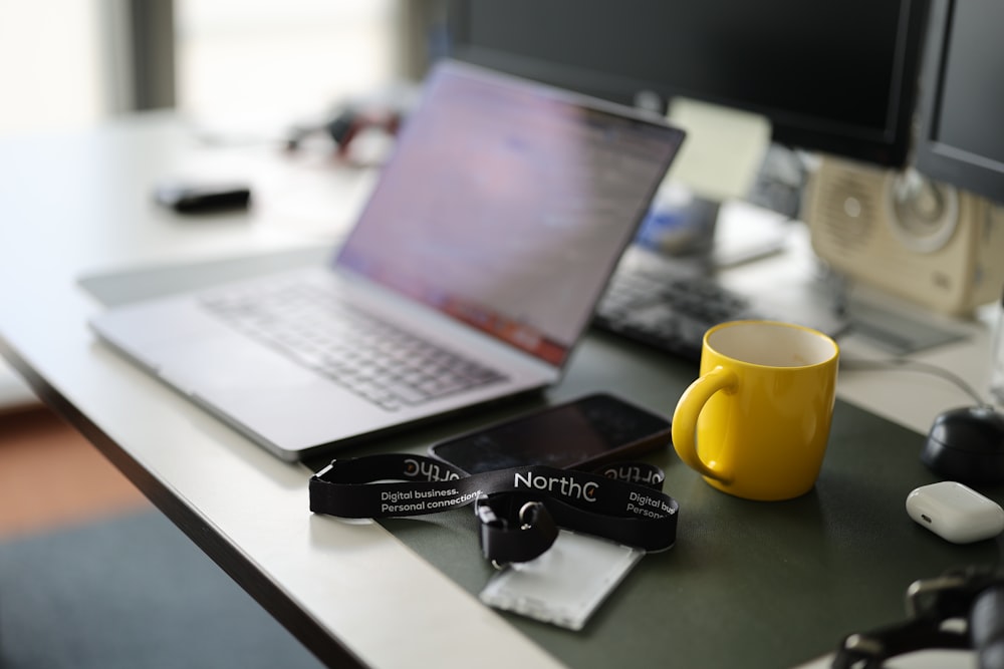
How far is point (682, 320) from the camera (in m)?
1.04
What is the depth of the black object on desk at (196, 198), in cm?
141.4
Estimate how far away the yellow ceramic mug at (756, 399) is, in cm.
72.3
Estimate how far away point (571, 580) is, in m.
0.64
